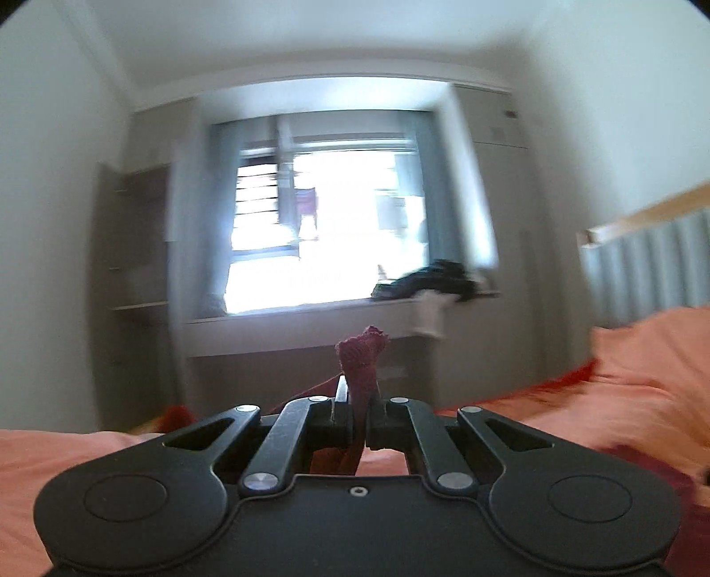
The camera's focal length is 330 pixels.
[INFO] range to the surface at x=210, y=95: 6.1 ft
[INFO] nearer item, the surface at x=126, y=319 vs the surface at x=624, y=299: the surface at x=624, y=299
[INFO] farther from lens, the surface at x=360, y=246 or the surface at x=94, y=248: the surface at x=360, y=246
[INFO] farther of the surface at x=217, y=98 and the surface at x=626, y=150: the surface at x=217, y=98
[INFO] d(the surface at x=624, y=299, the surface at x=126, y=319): 9.2 ft
